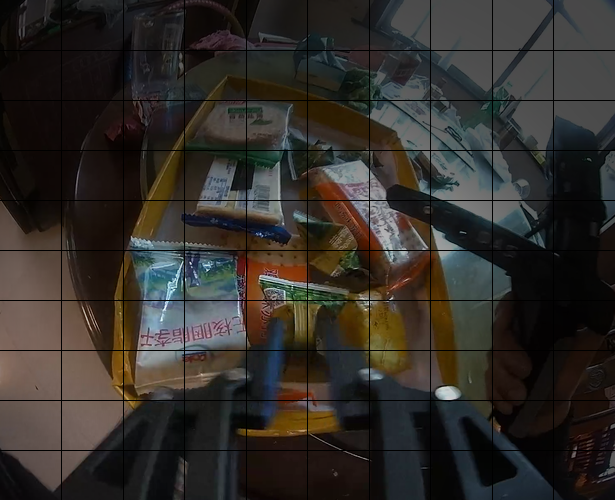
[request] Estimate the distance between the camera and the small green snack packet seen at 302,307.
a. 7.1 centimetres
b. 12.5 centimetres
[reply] b
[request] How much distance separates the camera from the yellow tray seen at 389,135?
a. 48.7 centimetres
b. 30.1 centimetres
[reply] b
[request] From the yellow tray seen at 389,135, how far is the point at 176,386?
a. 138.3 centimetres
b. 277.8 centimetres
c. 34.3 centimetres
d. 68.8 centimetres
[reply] c
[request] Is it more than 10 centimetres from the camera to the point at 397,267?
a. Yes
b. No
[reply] a
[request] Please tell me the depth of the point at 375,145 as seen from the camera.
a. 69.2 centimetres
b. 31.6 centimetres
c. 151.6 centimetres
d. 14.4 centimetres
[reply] b
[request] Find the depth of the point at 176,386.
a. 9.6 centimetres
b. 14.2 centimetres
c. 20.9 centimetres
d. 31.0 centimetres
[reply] a
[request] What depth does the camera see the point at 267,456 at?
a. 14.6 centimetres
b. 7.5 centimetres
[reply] a
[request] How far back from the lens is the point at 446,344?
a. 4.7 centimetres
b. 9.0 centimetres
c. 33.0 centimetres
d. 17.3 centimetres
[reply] d
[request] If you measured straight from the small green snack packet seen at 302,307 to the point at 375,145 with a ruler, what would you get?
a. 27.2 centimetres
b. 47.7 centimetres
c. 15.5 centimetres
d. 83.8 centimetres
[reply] a
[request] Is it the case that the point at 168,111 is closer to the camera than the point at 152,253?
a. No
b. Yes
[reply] a
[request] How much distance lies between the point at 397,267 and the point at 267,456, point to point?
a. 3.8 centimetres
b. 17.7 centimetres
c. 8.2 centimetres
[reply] b
